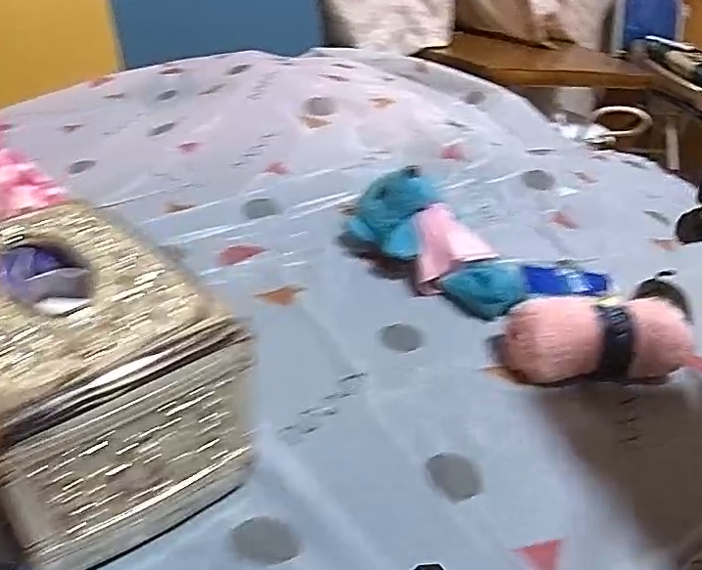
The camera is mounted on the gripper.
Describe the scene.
A table is covered with a pale cloth patterned with grey dots and reddish triangles. On it are a shiny, ornate tissue box, a blue plush toy with a pink piece of fabric, a blue item and a pink roll with a dark band. Behind it are a yellow and blue surface, a wooden surface and some light-coloured cloth.
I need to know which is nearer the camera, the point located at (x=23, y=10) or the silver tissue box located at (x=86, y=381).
the silver tissue box
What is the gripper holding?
The gripper isn't visibly holding anything.
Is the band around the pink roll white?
No, it's dark.
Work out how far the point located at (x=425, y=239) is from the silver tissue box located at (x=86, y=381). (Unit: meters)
0.284m
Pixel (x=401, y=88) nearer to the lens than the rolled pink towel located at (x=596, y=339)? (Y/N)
N
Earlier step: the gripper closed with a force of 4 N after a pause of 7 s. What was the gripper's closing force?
The closing force was 4 N.
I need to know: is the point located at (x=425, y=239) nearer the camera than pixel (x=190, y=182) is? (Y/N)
Y
